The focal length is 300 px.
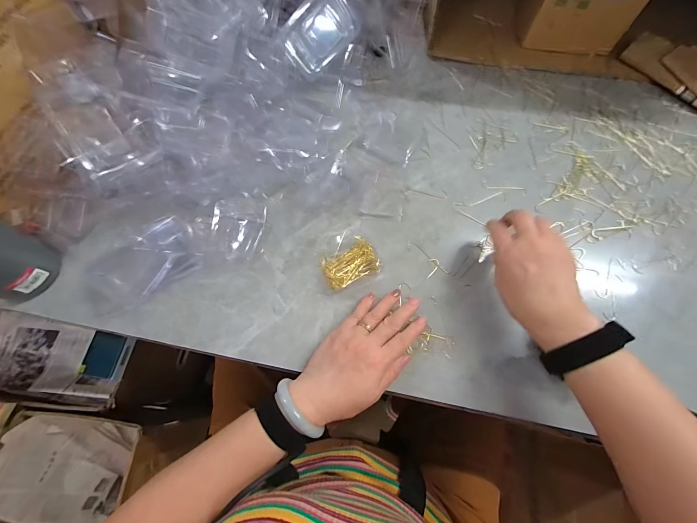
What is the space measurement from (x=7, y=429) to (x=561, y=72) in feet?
4.214

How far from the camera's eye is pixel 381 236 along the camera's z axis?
0.413 metres

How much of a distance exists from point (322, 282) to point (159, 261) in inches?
8.23

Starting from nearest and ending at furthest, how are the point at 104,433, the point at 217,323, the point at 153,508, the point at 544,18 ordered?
the point at 153,508 < the point at 217,323 < the point at 544,18 < the point at 104,433

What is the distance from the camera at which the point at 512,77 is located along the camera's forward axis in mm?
525

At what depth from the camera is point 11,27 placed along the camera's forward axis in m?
0.359

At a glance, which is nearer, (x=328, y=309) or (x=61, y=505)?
(x=328, y=309)

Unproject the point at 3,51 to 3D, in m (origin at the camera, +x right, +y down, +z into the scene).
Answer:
(-0.405, -0.247, 0.357)

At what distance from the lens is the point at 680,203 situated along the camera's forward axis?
0.436 meters

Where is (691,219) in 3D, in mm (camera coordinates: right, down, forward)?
(480, -58, 426)

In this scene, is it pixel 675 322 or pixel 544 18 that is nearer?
pixel 675 322

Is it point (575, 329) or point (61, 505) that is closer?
point (575, 329)

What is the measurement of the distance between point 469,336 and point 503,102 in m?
0.403

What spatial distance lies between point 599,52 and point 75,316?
2.987 ft

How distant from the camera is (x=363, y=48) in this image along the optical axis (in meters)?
0.521

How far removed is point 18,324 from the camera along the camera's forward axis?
0.761 m

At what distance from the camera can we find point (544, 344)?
286 mm

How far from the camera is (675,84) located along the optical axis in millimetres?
503

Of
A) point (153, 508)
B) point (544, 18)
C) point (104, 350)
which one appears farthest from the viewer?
point (104, 350)

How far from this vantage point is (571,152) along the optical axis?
469 mm

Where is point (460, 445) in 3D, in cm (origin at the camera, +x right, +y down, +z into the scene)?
(17.4, 28.5, 47.1)

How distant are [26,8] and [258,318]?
1.516 ft

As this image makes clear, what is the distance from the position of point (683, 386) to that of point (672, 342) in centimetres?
5.1
